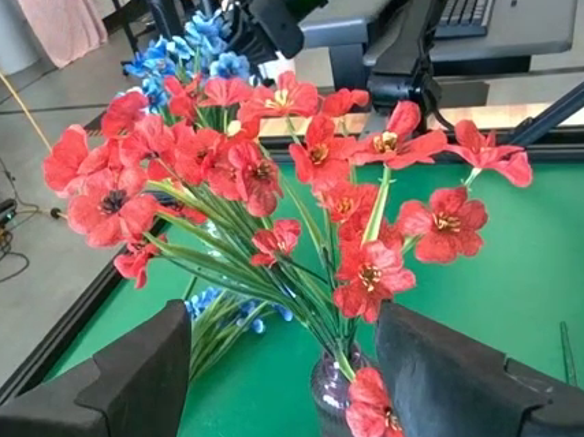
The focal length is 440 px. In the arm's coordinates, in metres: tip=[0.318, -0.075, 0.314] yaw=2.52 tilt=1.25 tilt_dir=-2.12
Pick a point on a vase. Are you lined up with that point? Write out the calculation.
Vase: pixel (330, 384)
Where the gripper would land if it went straight down: below the image
Error right in the image ≈ 0.007 m
Error up in the image ≈ 0.124 m
Image right, in the arm's axes = (cos(yaw), sin(yaw)) = (cos(2.52), sin(2.52)) = (-0.813, 0.582)
Image up, in the arm's axes = (-sin(yaw), cos(yaw)) = (-0.582, -0.813)
Move = error right · image right + error up · image up = 0.007 · (-0.813, 0.582) + 0.124 · (-0.582, -0.813) = (-0.078, -0.097) m
New position = tip + move = (0.318, -0.075) + (-0.078, -0.097) = (0.240, -0.172) m
Length of the move = √((-0.078)² + (-0.097)²) = 0.124 m
Lined up (within 0.02 m)? 0.124 ≥ 0.02, so no
